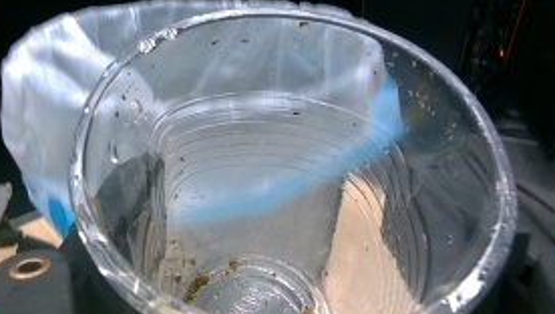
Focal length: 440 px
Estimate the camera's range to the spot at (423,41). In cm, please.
about 161.6 cm
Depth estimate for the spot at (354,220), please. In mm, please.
about 145 mm
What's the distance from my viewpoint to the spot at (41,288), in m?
about 0.062 m
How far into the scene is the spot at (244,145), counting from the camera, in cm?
about 14.5 cm
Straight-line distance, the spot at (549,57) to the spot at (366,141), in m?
about 1.938 m
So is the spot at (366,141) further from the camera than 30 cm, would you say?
no
